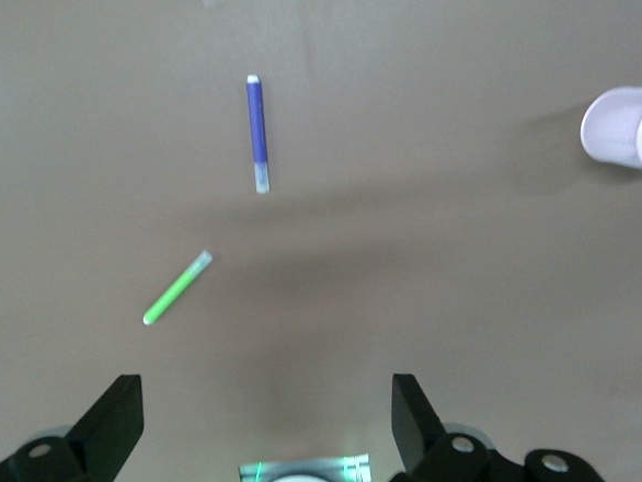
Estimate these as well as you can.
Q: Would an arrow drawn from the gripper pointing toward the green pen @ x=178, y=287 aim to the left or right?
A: Left.
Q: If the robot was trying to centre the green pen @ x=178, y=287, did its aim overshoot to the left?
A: No.
